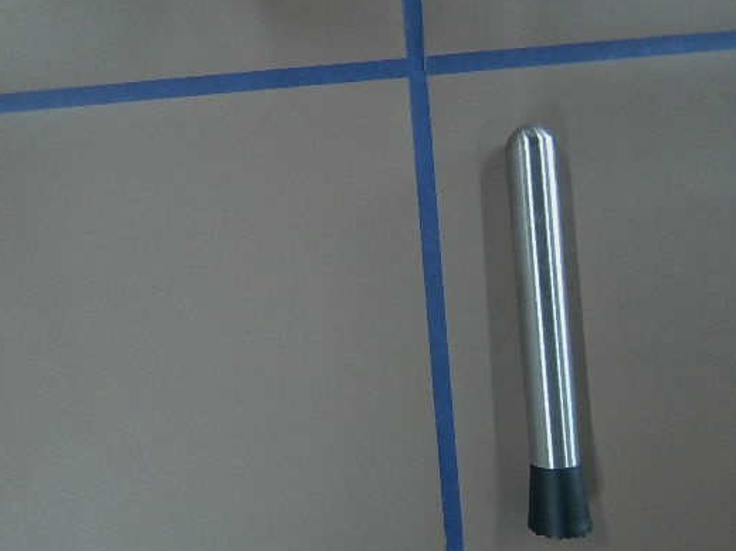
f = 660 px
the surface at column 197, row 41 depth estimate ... 0.34 m.
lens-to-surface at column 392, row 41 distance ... 0.35 m.
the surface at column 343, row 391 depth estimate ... 0.35 m.
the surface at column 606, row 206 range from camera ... 0.35 m.
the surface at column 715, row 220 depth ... 0.36 m.
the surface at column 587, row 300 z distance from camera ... 0.35 m.
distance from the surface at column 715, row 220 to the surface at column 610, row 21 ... 0.12 m.
